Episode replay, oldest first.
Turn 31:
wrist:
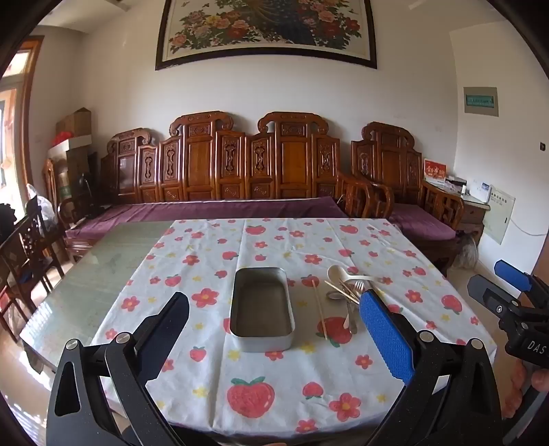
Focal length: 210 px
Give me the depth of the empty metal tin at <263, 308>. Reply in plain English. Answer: Approximately 46.2 cm.
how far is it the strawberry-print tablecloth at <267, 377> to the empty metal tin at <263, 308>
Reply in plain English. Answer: Just about 17.3 cm.
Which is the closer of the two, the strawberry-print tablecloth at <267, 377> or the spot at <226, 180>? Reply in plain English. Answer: It looks like the strawberry-print tablecloth at <267, 377> is nearer.
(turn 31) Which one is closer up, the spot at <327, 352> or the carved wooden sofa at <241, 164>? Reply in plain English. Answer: The spot at <327, 352>, I think.
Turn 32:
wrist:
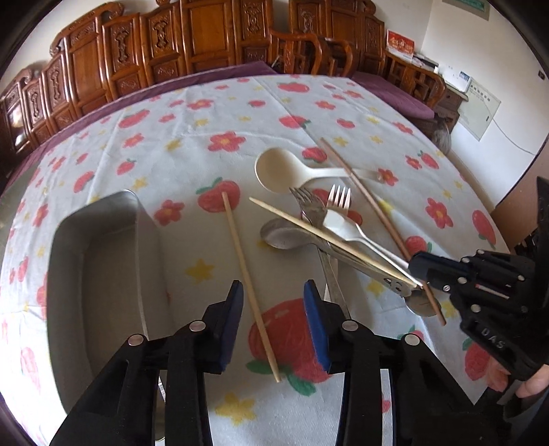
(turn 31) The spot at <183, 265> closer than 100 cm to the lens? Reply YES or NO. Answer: YES
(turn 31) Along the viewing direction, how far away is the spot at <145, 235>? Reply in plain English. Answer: 77.3 cm or so.
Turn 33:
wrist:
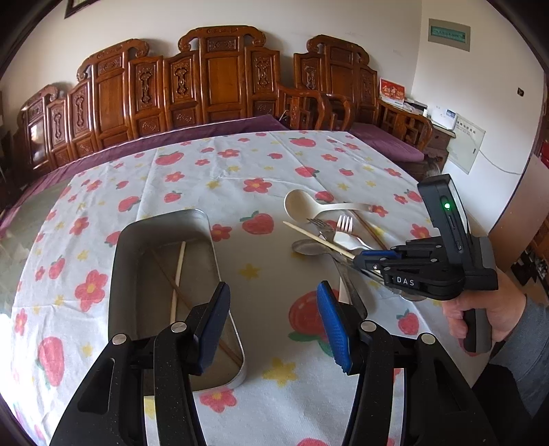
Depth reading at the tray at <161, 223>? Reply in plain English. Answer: Maybe 24.7 cm.
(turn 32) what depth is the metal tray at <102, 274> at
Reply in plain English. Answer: 16.6 cm or so.
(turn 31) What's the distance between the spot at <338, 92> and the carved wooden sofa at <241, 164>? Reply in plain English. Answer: Approximately 96.2 cm.
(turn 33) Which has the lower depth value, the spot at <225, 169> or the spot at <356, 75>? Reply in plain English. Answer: The spot at <225, 169> sits closer.
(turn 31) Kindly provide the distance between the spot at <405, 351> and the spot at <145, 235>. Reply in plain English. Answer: The distance is about 92.6 cm.
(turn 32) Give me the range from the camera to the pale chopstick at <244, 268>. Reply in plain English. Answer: Estimated at 18.4 cm.
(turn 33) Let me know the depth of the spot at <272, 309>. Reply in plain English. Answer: Close to 22.2 cm.
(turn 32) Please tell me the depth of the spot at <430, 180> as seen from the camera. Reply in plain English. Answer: Around 27.6 cm.
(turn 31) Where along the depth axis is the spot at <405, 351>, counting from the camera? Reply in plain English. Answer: About 6.1 cm.
